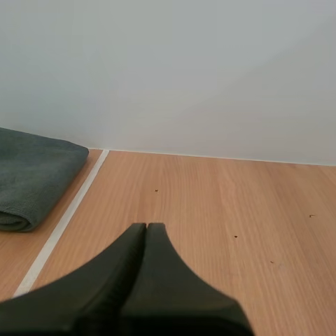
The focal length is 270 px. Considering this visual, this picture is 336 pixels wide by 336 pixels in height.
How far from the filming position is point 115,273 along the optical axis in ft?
0.24

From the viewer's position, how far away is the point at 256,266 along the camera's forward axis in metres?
0.28

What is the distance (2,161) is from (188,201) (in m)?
0.28

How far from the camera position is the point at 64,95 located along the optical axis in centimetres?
45.8

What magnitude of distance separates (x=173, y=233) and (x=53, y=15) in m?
0.35

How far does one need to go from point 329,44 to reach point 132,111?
0.31 metres

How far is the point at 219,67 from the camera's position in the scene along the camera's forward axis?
412 mm

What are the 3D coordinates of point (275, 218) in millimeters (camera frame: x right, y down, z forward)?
(140, 66, 350)

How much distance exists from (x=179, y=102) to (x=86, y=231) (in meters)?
0.25

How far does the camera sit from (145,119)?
467mm

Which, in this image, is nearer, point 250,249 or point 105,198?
point 250,249

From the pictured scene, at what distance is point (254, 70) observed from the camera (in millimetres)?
409

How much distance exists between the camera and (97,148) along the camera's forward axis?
50.4cm

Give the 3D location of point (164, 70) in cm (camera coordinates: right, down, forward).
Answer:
(-0.6, -15.1, 42.2)

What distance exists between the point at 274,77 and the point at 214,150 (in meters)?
0.15

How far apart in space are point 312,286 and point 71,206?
0.960ft

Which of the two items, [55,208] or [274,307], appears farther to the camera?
[55,208]

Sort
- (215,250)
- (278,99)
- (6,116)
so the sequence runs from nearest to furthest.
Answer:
(215,250), (278,99), (6,116)

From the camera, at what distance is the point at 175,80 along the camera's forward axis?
0.43 meters

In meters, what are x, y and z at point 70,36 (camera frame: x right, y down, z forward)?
(-0.146, -0.197, 0.408)

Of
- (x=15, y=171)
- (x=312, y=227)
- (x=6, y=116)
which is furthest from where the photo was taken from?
(x=6, y=116)

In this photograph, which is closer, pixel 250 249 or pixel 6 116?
pixel 250 249

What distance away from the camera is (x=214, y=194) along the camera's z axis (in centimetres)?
39.3
